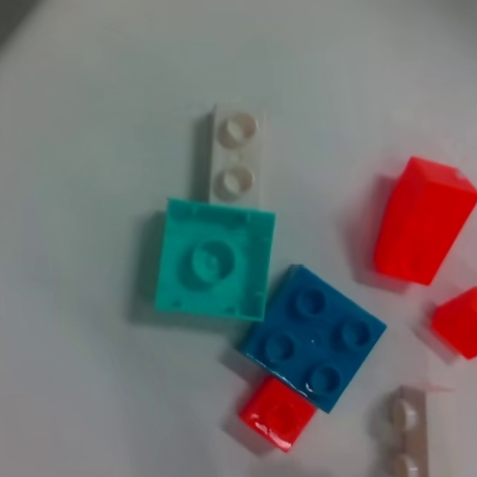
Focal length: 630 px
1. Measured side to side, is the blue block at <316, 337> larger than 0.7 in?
Yes
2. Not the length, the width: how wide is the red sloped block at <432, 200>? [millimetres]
22 mm
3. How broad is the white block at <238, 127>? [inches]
0.6 in
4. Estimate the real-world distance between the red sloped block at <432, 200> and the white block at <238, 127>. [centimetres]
5.8 cm
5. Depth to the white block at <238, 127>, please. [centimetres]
18.9 cm
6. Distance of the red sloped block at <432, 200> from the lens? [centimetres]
17.7 cm
